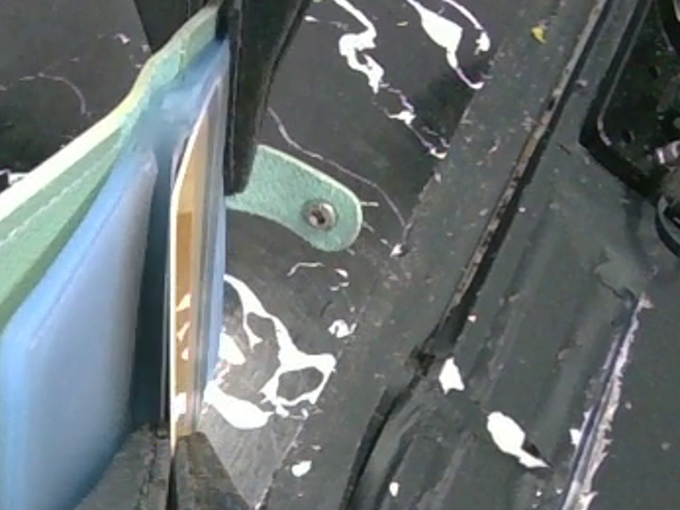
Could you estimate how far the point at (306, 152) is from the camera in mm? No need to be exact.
The point at (306, 152) sits about 301 mm away.
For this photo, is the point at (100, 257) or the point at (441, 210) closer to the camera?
Closer: the point at (100, 257)
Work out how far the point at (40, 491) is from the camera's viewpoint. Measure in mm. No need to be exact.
It's 100 mm away.
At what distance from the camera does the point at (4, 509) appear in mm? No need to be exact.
Depth: 95 mm.
